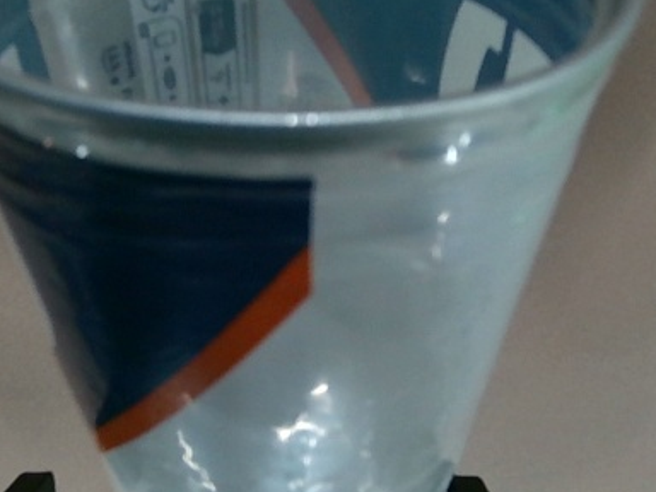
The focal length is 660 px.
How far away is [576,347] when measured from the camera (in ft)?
0.660

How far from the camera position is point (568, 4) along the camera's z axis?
12.8 centimetres

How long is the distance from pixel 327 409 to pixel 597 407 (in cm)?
13.2

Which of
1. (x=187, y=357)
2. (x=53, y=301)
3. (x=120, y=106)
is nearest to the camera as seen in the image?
(x=120, y=106)

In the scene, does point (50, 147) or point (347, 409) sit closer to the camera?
point (50, 147)

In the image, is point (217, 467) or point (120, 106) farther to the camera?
point (217, 467)

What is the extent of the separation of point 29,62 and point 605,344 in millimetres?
172

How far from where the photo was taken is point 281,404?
127mm

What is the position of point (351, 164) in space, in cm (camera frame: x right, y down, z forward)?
(0.4, -1.4, 11.5)

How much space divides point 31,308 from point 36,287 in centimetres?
1.6

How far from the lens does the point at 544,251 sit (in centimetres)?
17.0

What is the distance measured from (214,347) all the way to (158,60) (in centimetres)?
5.9

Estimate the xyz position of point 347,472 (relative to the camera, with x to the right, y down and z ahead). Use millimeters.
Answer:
(4, 48, 139)

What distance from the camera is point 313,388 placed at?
0.130 metres

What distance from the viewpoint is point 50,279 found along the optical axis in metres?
0.133

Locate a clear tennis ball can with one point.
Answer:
(269, 240)

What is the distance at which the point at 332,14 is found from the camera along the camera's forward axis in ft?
0.434

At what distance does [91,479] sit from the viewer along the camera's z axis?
231mm
